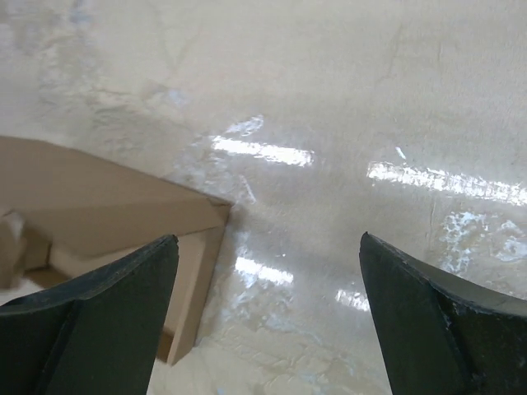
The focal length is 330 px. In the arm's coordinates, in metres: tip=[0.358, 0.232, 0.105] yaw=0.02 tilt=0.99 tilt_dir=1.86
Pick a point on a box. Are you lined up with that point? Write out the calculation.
Box: pixel (88, 209)
Spot straight below the gripper: (317, 233)
Offset right in the image ≈ -0.075 m
Offset up in the image ≈ 0.014 m
Image right, in the arm's axes = (cos(yaw), sin(yaw)) = (cos(0.02), sin(0.02)) = (1.000, 0.020)
Image up, in the arm's axes = (-sin(yaw), cos(yaw)) = (-0.020, 1.000)
Move = offset right · image right + offset up · image up = -0.075 · (1.000, 0.020) + 0.014 · (-0.020, 1.000) = (-0.075, 0.013) m
Goal = tip + move = (0.358, 0.232) + (-0.075, 0.013) = (0.283, 0.245) m
Distance to move = √((-0.075)² + 0.013²) = 0.076 m
Lined up (within 0.02 m)? 0.076 ≥ 0.02, so no
